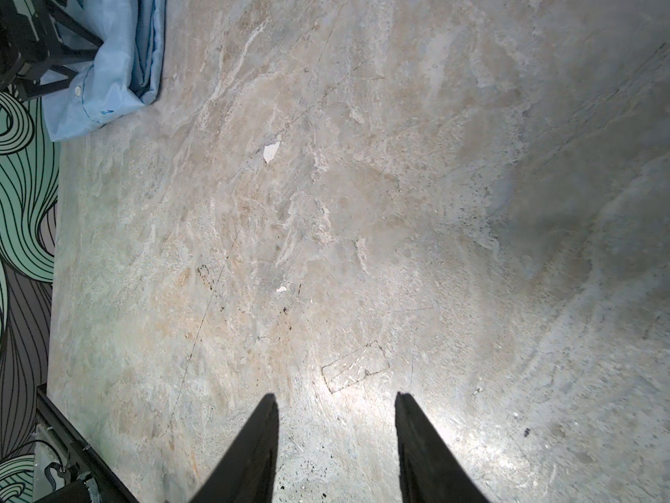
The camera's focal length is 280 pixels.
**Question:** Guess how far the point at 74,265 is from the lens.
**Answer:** Around 0.487 meters.

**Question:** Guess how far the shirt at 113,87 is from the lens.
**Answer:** Around 0.332 meters.

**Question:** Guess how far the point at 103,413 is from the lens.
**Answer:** Around 0.417 meters.

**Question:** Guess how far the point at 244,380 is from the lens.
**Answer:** Around 0.261 meters.

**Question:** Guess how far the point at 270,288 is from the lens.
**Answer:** Around 0.244 meters.

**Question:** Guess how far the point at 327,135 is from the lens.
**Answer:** Around 0.216 meters.

